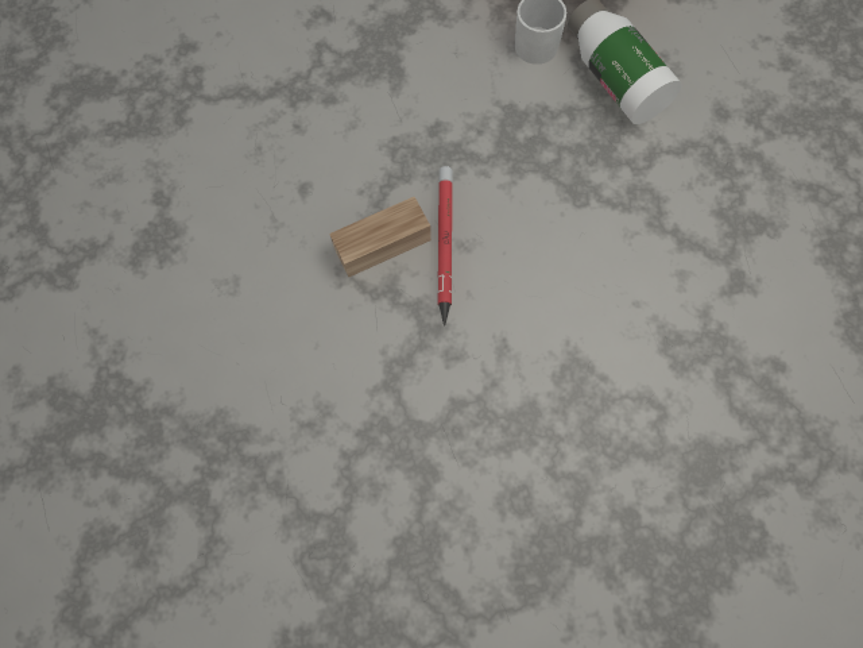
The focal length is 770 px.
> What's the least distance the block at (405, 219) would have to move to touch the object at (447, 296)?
About 0.5 cm
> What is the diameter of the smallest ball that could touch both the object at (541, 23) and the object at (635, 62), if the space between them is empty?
About 0.5 cm
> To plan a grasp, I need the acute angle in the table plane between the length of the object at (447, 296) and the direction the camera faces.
About 4°
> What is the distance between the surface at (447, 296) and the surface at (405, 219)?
About 6.3 cm
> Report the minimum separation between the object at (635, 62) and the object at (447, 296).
About 13.5 cm
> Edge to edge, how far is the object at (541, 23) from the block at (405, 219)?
About 16.0 cm
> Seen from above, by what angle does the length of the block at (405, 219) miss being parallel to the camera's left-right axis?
About 26°
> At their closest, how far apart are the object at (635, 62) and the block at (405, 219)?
About 17.4 cm
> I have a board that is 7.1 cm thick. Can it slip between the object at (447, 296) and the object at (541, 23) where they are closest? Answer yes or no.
Yes
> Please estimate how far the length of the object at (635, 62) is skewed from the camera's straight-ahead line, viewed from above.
About 27°
